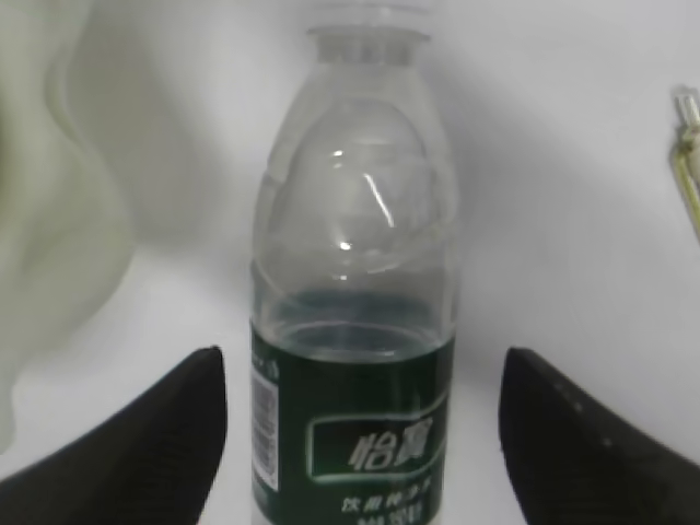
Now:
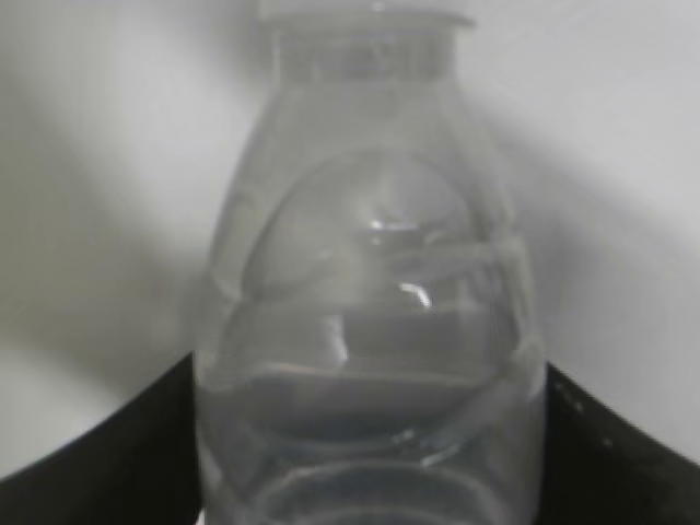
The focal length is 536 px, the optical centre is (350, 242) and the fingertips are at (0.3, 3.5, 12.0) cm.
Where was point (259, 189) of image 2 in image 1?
[300, 120]
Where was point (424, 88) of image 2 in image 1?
[398, 71]
